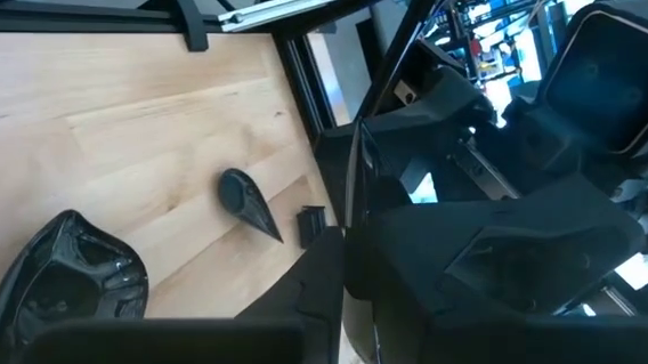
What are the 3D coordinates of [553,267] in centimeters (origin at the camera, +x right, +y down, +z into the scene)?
(6.7, 2.5, 10.8)

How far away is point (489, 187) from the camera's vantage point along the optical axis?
161 mm

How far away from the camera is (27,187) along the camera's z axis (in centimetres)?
22.2

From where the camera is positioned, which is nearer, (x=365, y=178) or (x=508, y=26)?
(x=365, y=178)

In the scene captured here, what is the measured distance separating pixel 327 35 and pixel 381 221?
0.63 metres

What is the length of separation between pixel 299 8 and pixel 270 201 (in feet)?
0.77

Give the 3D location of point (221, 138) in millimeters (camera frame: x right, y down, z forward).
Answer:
(-106, -45, 382)

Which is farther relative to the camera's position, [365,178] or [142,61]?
[142,61]

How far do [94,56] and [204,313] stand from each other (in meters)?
0.22

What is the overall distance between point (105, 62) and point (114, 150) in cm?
7.0

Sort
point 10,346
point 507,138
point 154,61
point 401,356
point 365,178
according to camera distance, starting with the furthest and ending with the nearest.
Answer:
point 154,61 > point 10,346 > point 507,138 > point 365,178 > point 401,356

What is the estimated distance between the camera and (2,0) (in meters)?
0.23

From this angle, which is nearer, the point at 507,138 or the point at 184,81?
the point at 507,138

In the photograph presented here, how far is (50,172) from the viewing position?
0.23 metres

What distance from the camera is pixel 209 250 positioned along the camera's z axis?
33.8cm

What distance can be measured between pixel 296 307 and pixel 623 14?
0.15 m

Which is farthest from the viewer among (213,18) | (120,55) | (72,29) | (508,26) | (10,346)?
(508,26)

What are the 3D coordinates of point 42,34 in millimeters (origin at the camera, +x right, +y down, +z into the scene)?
(-190, -99, 245)

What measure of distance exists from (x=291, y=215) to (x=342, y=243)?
382 mm

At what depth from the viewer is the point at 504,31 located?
2734mm

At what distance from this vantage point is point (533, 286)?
10.7cm

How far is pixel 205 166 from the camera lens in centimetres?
35.5

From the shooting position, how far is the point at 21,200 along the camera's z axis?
21.7 cm
